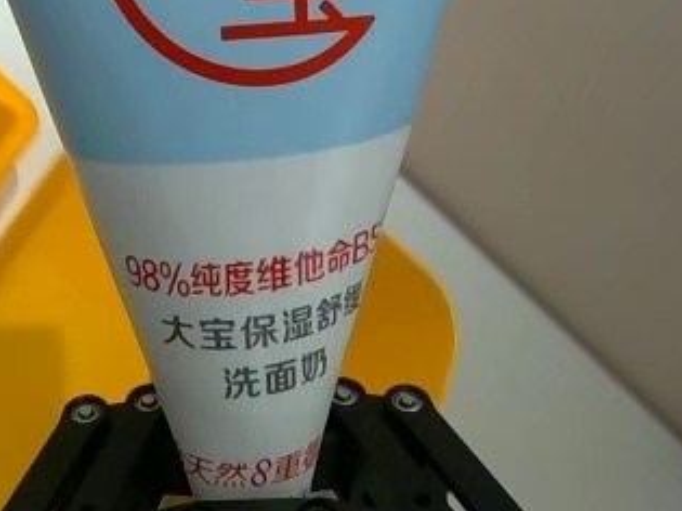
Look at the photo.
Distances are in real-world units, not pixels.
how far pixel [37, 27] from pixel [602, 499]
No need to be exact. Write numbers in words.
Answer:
Twenty-two inches
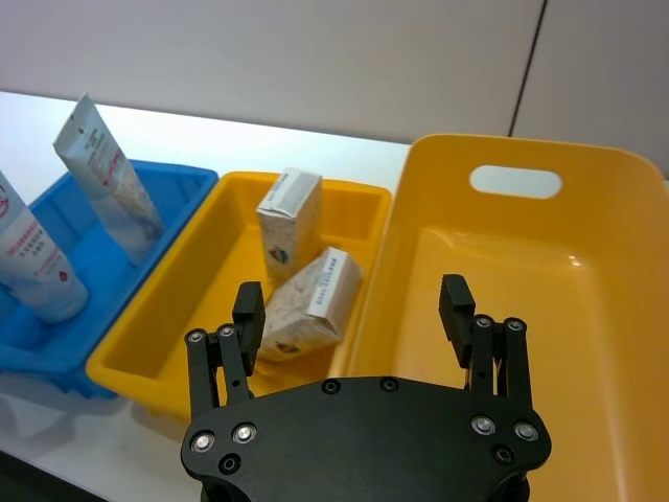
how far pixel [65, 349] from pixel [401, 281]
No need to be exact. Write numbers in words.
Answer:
Twelve inches
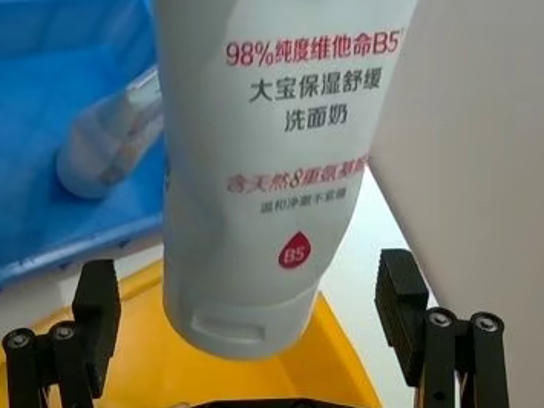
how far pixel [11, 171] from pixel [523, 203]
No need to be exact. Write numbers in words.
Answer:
Seventeen inches
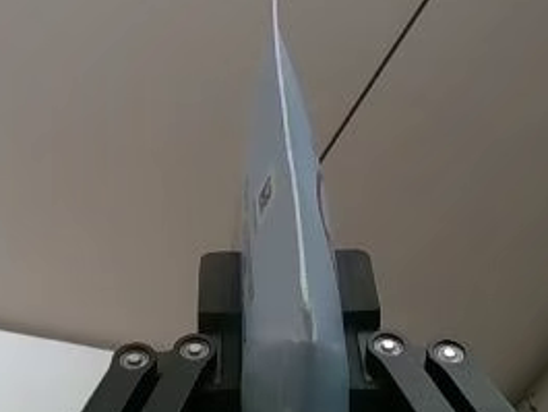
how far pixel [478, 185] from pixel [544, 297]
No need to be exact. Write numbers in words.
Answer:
Eight inches
